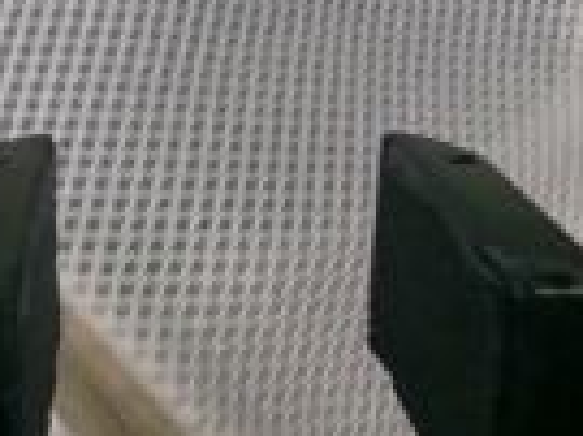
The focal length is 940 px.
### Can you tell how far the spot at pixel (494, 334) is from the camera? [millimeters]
Roughly 77 millimeters.

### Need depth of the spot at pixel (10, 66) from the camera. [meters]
Roughly 0.172 meters.

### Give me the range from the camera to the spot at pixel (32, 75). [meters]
Roughly 0.173 meters.

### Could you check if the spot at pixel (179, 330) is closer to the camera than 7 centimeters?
No.

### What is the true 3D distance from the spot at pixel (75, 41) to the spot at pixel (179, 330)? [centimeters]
Roughly 5.9 centimeters.

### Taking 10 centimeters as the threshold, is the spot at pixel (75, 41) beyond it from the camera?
Yes.

